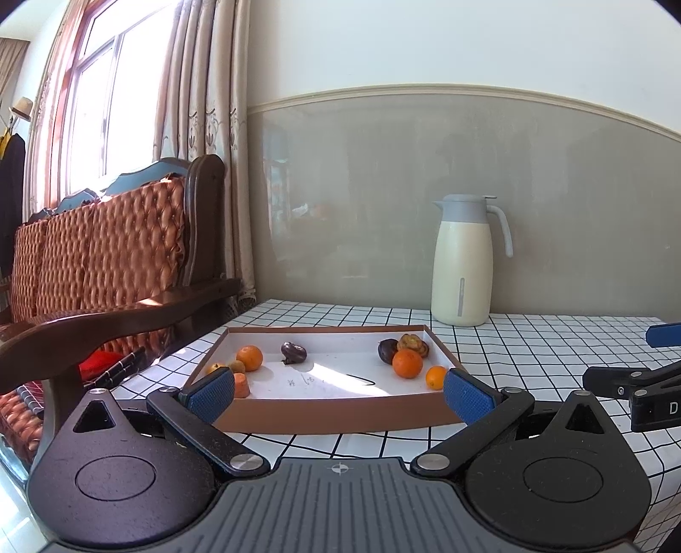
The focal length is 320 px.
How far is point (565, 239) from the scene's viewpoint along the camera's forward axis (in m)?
0.64

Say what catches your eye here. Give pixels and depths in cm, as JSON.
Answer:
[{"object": "shallow brown box", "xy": [332, 411], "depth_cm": 30.9}, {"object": "dark fruit", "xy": [294, 352], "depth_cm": 46.8}]

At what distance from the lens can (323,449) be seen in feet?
0.96

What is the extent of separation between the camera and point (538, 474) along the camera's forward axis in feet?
0.16

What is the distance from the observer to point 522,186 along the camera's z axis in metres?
0.64

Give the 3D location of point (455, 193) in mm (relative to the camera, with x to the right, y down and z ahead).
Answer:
(273, -237, 697)

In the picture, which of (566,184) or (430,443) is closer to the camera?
(430,443)

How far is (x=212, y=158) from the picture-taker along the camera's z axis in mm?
723

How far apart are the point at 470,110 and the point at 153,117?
94.2 centimetres

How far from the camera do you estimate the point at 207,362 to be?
0.40m

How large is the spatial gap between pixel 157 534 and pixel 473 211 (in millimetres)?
654

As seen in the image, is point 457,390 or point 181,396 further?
point 457,390

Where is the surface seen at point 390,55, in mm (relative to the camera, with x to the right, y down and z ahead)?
(132, -629, 661)

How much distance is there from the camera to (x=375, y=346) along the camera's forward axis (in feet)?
1.69

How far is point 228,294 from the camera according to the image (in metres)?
0.77

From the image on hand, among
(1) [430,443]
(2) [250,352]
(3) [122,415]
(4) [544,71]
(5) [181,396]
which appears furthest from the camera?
(4) [544,71]

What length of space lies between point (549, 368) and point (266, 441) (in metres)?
0.43

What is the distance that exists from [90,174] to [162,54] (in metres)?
0.81
